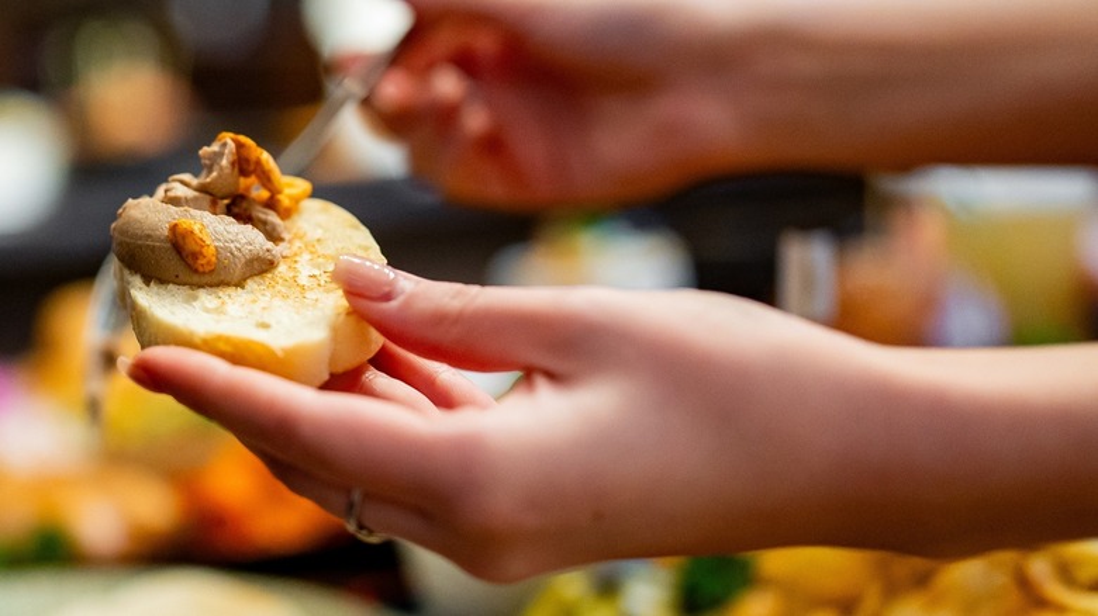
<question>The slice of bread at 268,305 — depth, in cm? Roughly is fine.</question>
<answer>around 33cm</answer>
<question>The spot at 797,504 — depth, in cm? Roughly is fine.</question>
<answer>around 31cm</answer>
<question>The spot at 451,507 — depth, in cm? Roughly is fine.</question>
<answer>around 29cm</answer>
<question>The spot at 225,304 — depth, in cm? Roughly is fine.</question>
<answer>around 33cm</answer>
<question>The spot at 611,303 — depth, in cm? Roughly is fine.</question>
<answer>around 30cm</answer>
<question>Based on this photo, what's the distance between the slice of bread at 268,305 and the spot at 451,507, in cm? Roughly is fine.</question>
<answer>around 6cm</answer>
